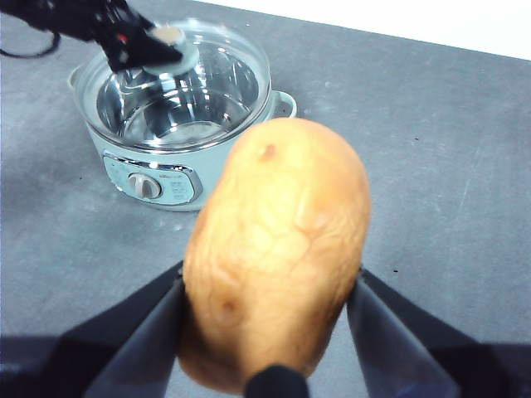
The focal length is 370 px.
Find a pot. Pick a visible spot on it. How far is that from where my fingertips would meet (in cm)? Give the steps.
Where the fingertips would meet: at (271, 269), depth ≈ 13.4 cm
Pot: at (170, 124), depth ≈ 58.3 cm
Forward = object depth - fingertip depth = 58.3 - 13.4 = 44.9 cm
Right of the fingertips ≈ -15.8 cm
Down from the fingertips ≈ -14.0 cm
Total distance = √(forward² + right² + down²) = √(44.9² + (-15.8)² + (-14.0)²) = 49.6 cm
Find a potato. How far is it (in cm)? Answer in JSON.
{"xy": [274, 253], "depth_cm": 9.4}
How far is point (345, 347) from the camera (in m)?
0.423
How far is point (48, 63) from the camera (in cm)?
70.4
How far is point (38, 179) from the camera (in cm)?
54.9
